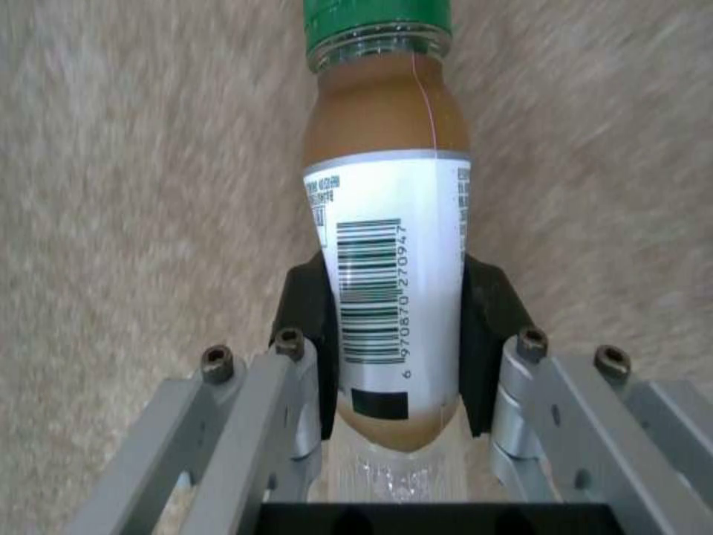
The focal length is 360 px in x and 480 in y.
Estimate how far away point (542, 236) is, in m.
0.149
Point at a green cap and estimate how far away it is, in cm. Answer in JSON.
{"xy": [327, 21], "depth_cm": 9.5}
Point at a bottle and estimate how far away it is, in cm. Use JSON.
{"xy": [387, 162], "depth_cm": 9.4}
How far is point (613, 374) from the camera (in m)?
0.077
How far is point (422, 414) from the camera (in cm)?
10.4
